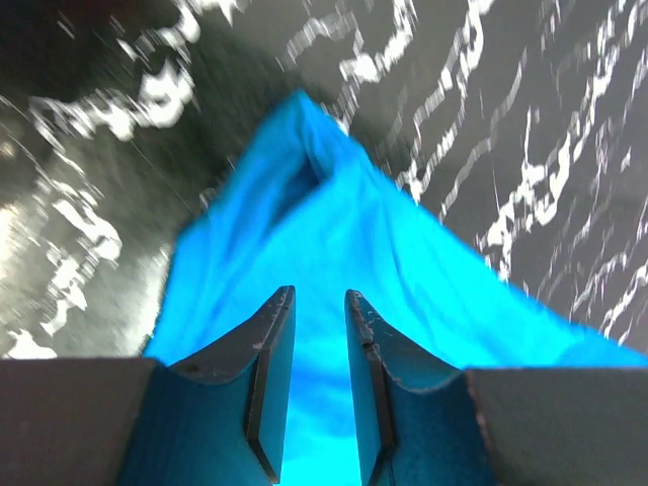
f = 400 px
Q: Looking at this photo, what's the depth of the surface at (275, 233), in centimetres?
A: 21.4 cm
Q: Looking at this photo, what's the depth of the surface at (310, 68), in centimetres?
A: 20.2 cm
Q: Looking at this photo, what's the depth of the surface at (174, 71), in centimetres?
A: 17.7 cm
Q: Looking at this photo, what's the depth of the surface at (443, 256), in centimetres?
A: 26.8 cm
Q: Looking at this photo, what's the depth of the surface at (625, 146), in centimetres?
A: 33.3 cm
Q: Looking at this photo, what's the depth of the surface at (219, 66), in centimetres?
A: 18.4 cm
